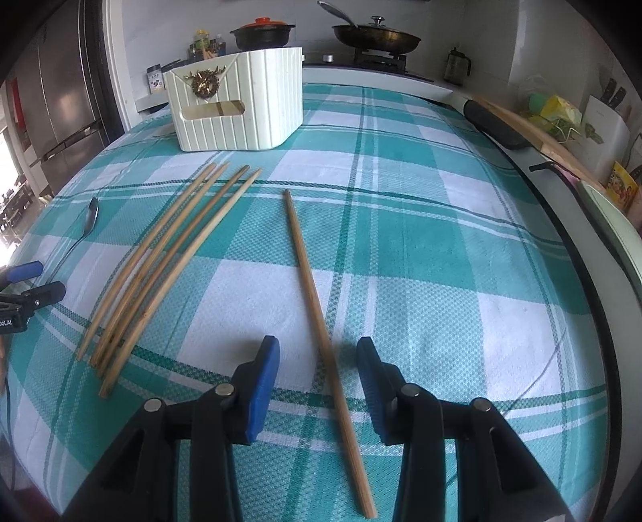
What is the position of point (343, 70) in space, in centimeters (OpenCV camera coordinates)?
(7.3, -55.9, 48.9)

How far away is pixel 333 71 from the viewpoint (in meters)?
0.494

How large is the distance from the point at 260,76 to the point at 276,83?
2.5 cm

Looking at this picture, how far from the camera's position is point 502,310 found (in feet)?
0.452

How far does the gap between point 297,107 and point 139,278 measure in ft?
0.946

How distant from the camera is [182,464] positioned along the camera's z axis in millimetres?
84

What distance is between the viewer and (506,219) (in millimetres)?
200

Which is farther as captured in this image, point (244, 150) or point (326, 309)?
point (244, 150)

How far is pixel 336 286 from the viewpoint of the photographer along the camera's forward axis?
151mm

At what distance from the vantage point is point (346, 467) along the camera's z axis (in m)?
0.090

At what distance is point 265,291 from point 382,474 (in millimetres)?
122

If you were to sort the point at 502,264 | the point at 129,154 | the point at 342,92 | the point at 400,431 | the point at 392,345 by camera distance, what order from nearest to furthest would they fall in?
the point at 400,431
the point at 392,345
the point at 502,264
the point at 129,154
the point at 342,92

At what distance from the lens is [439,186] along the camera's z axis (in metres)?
0.223

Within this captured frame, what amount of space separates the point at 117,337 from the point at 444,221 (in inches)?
10.52

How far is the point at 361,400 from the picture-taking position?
111 mm

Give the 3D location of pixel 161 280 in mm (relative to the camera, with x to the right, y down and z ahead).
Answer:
(-109, 2, 150)

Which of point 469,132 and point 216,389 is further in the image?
point 469,132

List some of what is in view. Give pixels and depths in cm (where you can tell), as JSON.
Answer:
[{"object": "pot", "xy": [263, 34]}, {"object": "pan", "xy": [377, 38]}, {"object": "fridge", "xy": [60, 96]}, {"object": "cutting board", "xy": [533, 128]}, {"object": "single wooden chopstick", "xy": [317, 312], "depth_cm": 14.0}]
